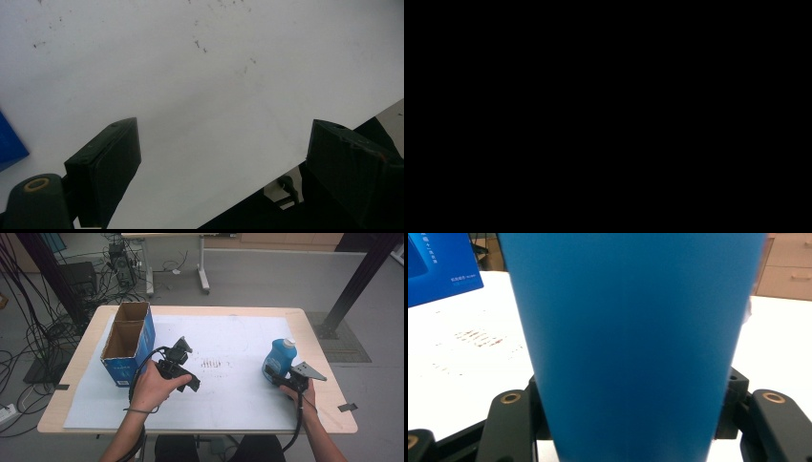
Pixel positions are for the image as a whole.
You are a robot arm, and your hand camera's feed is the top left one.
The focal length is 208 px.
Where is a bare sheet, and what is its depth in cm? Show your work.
Pixel: (200, 86)
Endpoints: (5, 114), (374, 114)
Size in pixels = 374 - 5 = 369 px
Physical size ≈ 37.9 cm
Distance = focal length × physical size / size in pixels = 208 × 37.9 / 369 = 21.4 cm
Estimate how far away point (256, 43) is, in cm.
21.6
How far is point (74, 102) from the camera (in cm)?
18.7
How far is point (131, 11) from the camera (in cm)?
19.4
